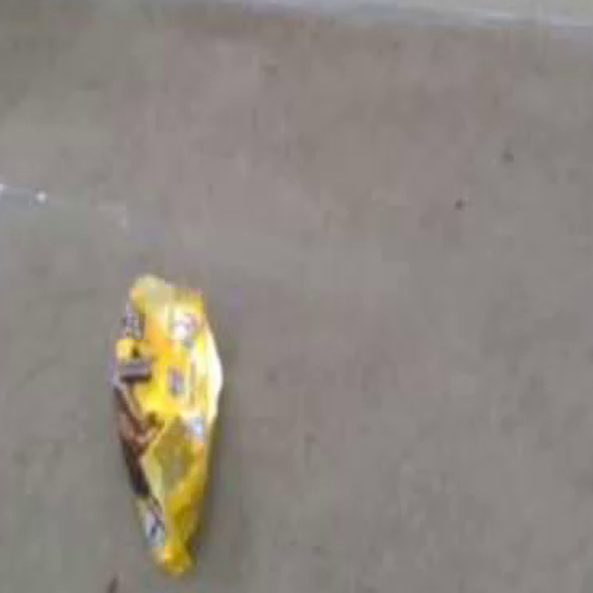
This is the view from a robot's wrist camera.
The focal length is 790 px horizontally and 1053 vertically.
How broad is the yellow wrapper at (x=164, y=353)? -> 6.5 cm
